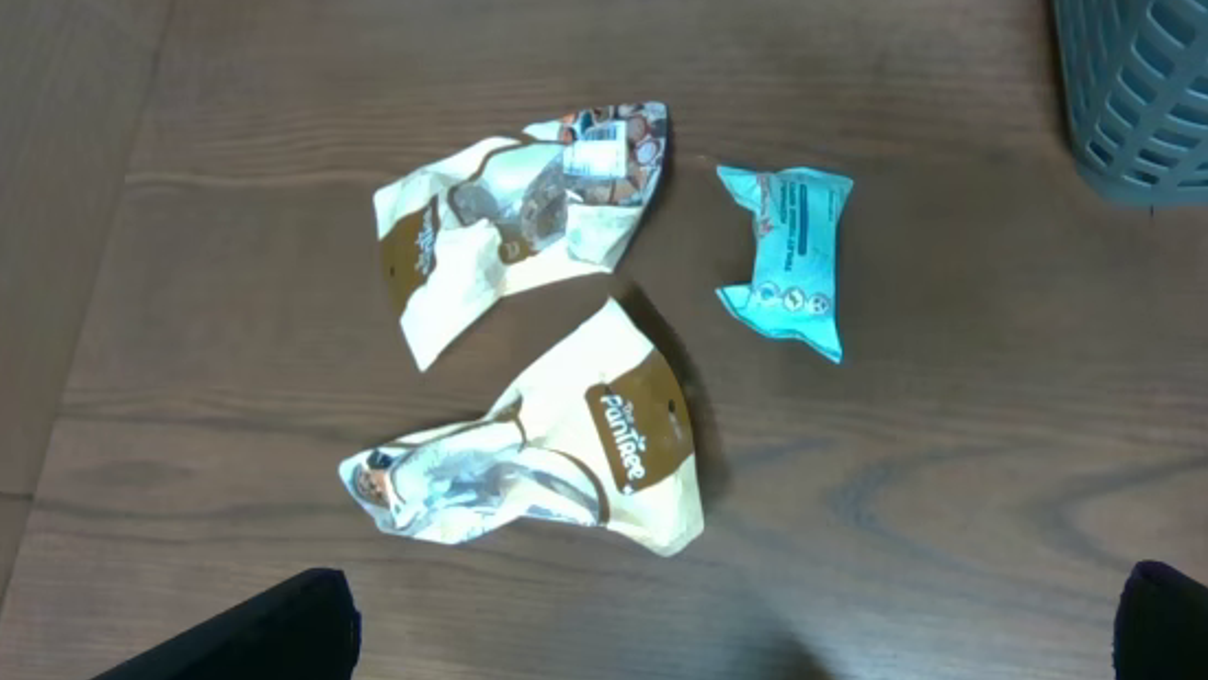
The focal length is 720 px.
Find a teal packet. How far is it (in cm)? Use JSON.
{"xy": [785, 303], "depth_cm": 40.4}
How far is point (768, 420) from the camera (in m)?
0.434
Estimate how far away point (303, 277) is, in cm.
52.4
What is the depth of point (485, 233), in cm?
45.8
